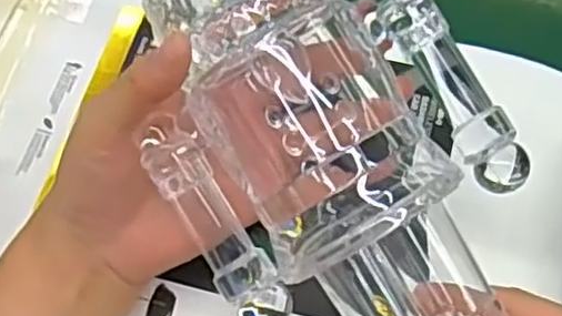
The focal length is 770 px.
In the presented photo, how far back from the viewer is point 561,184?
0.376 m

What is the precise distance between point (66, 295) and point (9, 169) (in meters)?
0.111

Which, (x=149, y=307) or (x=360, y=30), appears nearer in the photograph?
(x=360, y=30)

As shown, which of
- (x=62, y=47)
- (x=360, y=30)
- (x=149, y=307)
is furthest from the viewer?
(x=62, y=47)

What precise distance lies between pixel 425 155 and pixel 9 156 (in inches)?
8.97

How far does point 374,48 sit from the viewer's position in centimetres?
29.2

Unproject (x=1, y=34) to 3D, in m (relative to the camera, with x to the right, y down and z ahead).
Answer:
(-0.155, -0.069, 0.443)

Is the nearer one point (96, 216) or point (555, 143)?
point (96, 216)

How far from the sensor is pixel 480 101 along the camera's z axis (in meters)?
0.293

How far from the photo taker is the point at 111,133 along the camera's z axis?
302 millimetres

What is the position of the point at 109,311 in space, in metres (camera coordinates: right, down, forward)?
(-0.073, 0.065, 0.337)

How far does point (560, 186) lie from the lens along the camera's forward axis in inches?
14.79

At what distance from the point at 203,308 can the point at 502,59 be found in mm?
207

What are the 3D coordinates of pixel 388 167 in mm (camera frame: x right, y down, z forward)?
(41, 4, 295)

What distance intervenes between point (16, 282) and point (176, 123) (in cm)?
9.6

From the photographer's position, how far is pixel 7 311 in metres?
0.322

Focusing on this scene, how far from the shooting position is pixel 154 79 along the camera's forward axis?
10.96 inches

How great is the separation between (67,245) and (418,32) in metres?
0.165

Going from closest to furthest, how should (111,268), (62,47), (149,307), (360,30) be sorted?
(360,30) < (111,268) < (149,307) < (62,47)

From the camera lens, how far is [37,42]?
1.444 feet

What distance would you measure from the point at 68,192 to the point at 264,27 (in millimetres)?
107

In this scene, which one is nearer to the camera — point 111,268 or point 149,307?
point 111,268

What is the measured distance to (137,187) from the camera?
12.53 inches
